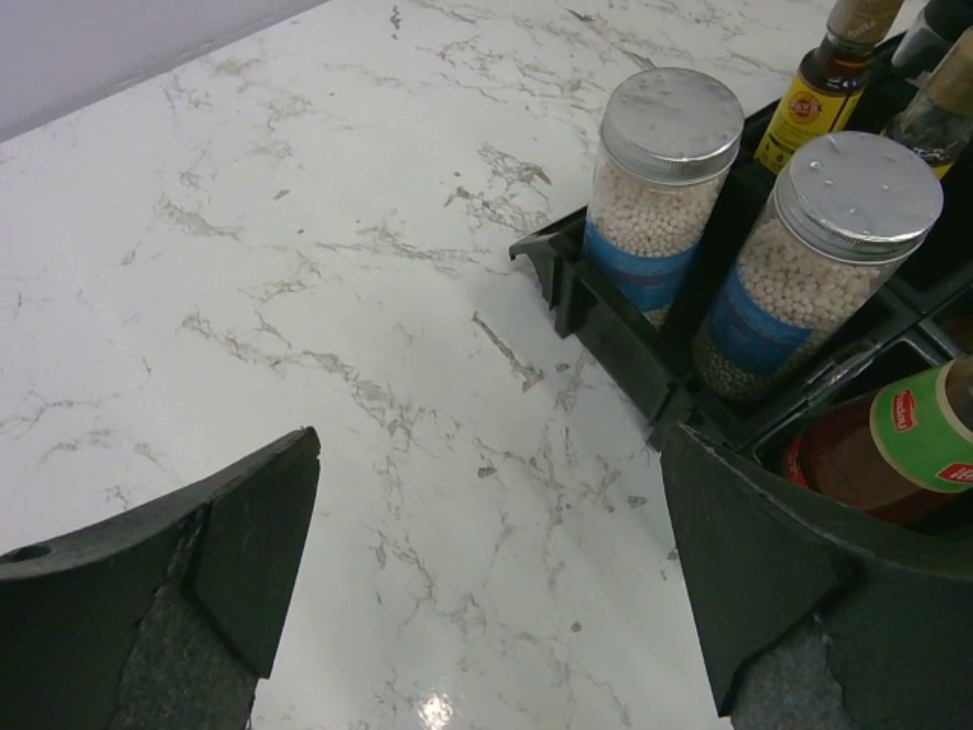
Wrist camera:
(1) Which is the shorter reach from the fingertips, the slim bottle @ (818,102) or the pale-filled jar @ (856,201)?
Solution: pale-filled jar
